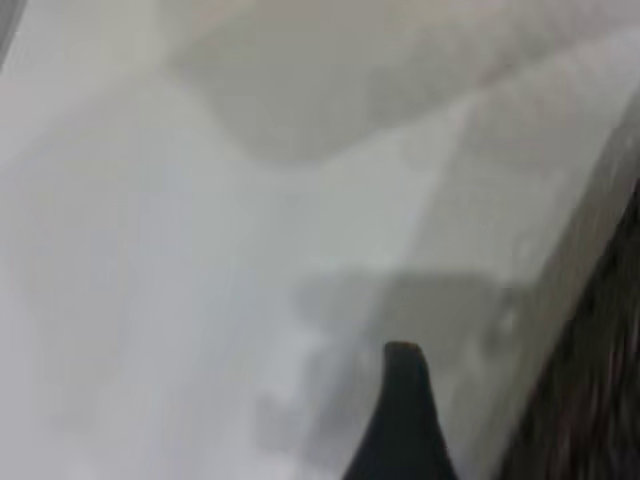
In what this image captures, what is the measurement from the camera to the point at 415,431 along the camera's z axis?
0.09 meters

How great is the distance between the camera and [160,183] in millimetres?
309

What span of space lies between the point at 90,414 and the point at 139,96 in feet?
0.53

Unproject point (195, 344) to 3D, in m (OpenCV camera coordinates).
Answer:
(-0.063, 0.047, 0.295)

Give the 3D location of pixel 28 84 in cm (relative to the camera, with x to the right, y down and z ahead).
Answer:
(-15.7, -8.6, 32.5)

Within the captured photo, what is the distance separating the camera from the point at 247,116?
0.30 metres

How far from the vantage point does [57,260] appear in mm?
313

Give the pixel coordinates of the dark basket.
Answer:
[600, 400]

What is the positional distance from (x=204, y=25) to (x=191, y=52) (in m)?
0.01

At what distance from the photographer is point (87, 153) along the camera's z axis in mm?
318

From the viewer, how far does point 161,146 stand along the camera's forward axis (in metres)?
0.31

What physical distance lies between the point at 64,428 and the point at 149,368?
2.09 inches

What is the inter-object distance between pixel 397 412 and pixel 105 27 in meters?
0.30

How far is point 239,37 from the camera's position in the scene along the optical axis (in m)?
0.31

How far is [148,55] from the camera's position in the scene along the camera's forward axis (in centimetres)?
31.8
